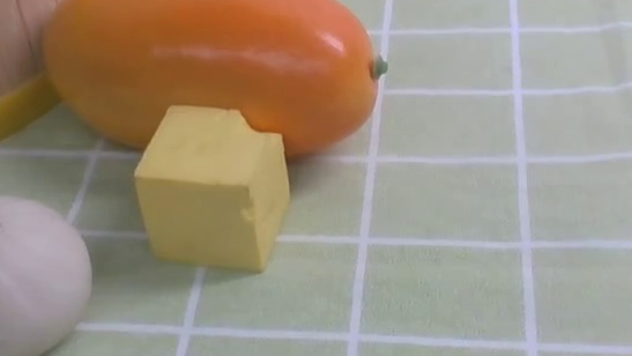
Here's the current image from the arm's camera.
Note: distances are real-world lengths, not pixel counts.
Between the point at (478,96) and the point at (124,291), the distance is 5.6 inches.
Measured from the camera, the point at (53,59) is 13.5 inches away.
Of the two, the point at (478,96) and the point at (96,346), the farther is the point at (478,96).
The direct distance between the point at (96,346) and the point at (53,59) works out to 4.1 inches.
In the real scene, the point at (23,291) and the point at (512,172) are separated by 6.1 inches, point to point.
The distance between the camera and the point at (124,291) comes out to 11.9 inches.
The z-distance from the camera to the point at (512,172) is 13.1 inches.
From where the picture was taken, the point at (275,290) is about 11.8 inches away.
